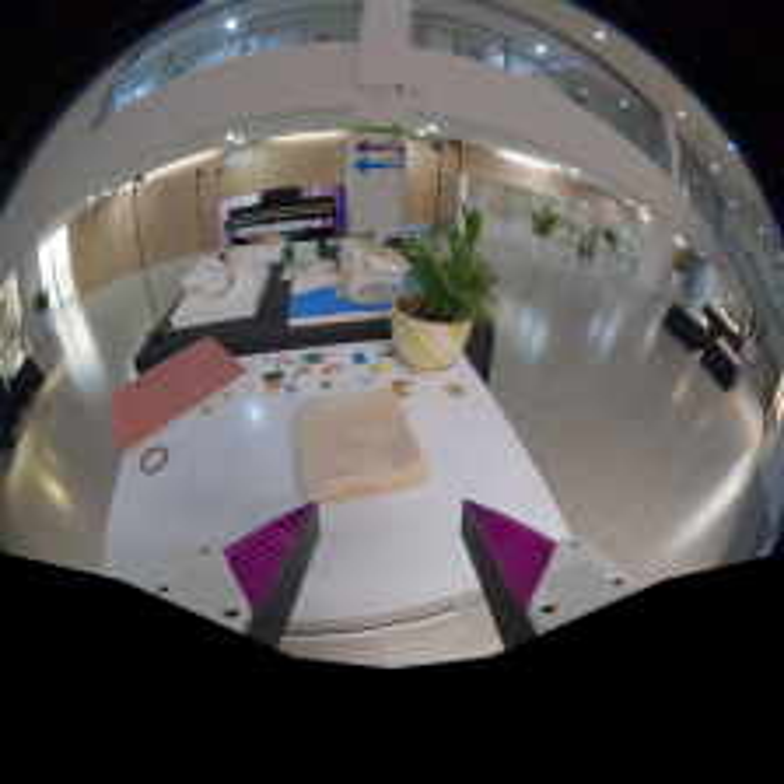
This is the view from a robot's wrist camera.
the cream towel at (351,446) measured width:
18.8 cm
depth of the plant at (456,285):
54.9 cm
